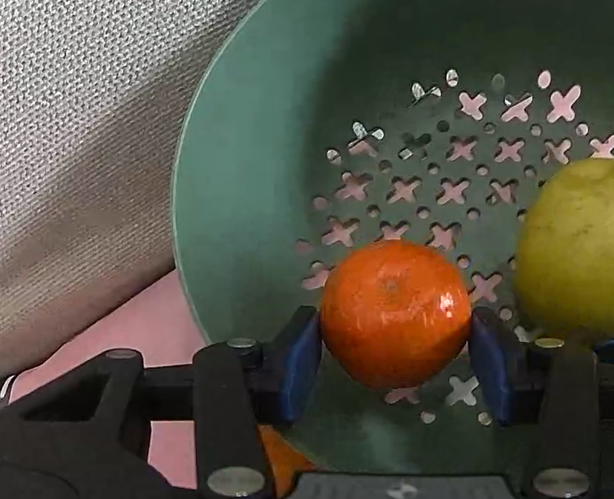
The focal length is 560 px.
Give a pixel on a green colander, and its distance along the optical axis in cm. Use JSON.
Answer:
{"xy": [547, 12], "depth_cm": 19.0}

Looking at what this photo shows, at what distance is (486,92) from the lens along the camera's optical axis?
22.2 cm

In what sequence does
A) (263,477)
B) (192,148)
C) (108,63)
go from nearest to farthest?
1. (263,477)
2. (192,148)
3. (108,63)

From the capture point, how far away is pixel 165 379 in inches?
4.08

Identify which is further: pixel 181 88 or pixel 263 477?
pixel 181 88

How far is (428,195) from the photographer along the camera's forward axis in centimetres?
21.9

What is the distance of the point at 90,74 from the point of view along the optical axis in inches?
7.26

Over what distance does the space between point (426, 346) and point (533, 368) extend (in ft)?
0.116

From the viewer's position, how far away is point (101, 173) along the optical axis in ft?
0.692

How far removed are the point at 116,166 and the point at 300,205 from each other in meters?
0.076

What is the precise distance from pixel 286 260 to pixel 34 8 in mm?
127

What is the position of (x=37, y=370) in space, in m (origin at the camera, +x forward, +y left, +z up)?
(0.247, 0.135, -0.061)

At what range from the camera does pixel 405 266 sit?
0.455 ft

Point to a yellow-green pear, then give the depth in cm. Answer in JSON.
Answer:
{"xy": [606, 246], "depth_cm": 14.1}

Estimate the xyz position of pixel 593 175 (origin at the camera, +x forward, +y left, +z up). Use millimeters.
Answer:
(149, -85, 21)

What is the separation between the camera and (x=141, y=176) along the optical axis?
0.719 ft

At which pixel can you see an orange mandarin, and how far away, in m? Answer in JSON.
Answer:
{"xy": [395, 314], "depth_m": 0.133}

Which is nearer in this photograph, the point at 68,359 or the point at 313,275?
the point at 313,275

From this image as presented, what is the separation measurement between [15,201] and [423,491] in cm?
19.8

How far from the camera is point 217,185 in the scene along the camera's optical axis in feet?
0.553
